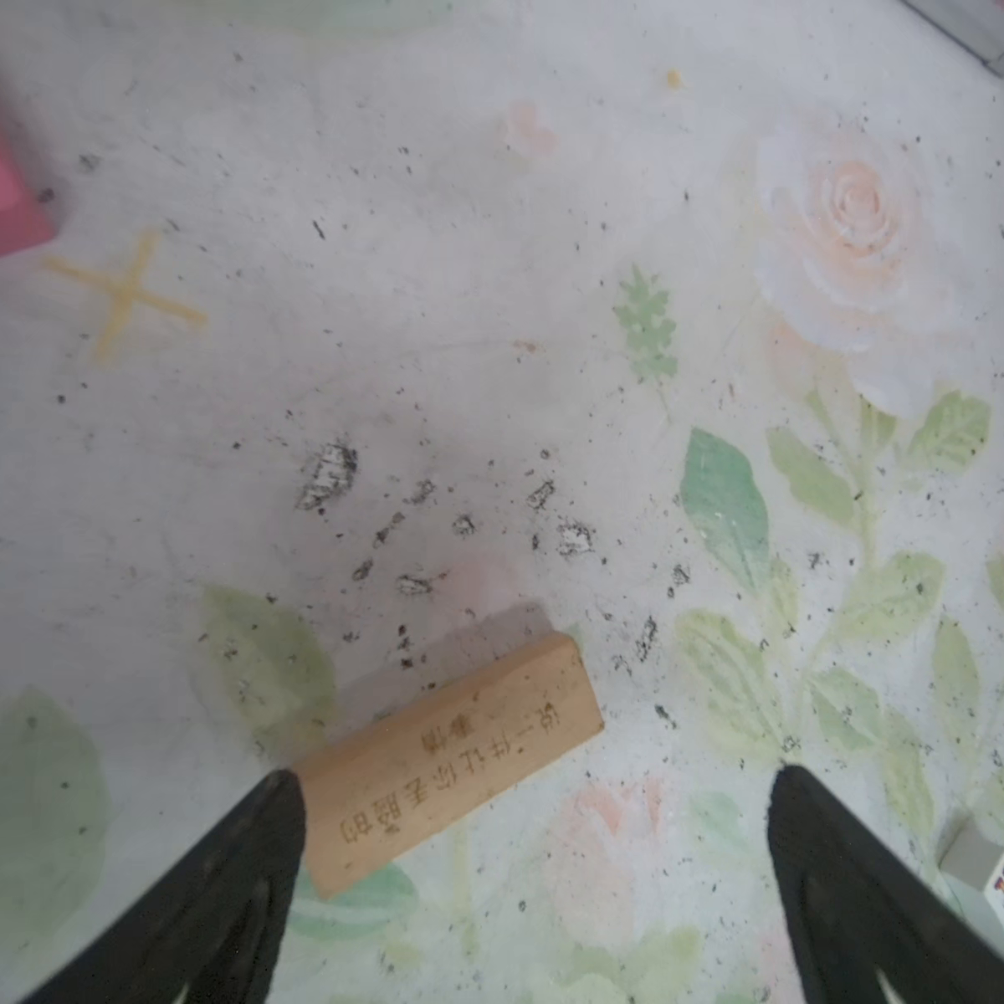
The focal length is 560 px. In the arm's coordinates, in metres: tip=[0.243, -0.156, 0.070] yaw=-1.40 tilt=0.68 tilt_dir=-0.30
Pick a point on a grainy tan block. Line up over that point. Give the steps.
Grainy tan block: at (423, 765)
Spot straight below the gripper: (470, 733)
Gap right in the picture: about -0.011 m
Gap up in the picture: about -0.005 m
Picture right, in the arm's axes = (cos(yaw), sin(yaw)) = (cos(-1.40), sin(-1.40)) = (0.170, -0.985)
Picture up, in the arm's axes = (-sin(yaw), cos(yaw)) = (0.985, 0.170)
Move = gap right * picture right + gap up * picture up = -0.011 * (0.170, -0.985) + (-0.005) * (0.985, 0.170) = (-0.007, 0.010) m
Goal = tip + move = (0.243, -0.156) + (-0.007, 0.010) = (0.236, -0.146) m
Distance to move = sqrt((-0.007)^2 + 0.010^2) = 0.012 m
Lined up already (within 0.02 m)? 0.012 < 0.02, so yes
